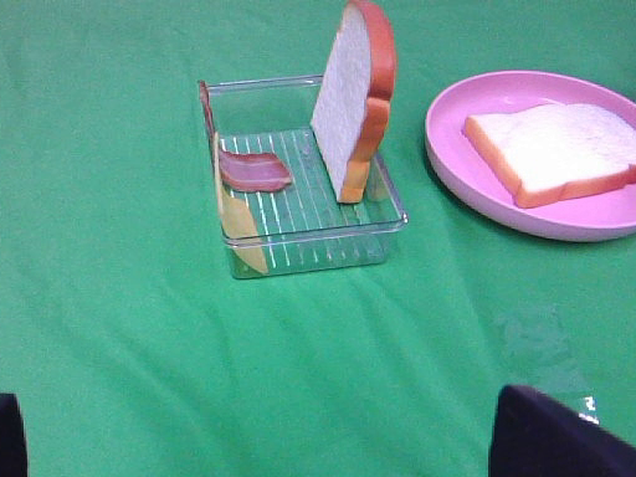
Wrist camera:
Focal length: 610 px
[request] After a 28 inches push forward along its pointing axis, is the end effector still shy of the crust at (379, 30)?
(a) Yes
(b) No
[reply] b
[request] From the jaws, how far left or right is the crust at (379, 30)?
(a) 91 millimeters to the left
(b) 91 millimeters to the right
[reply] b
